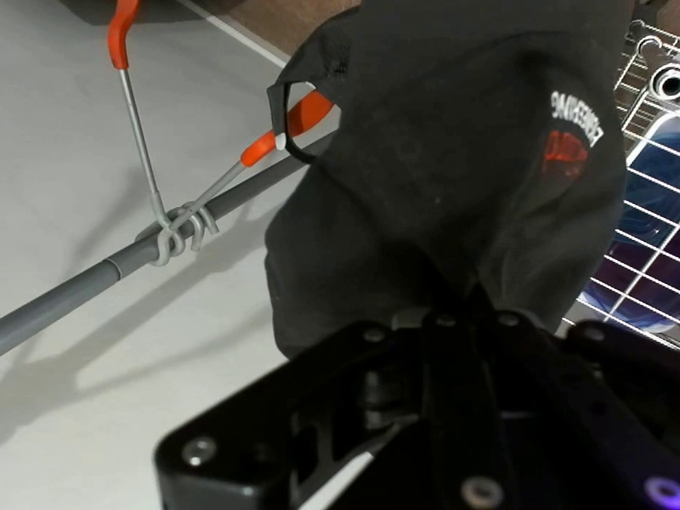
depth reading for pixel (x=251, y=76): 147cm.
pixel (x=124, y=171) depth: 93cm.
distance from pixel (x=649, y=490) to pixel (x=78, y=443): 61cm.
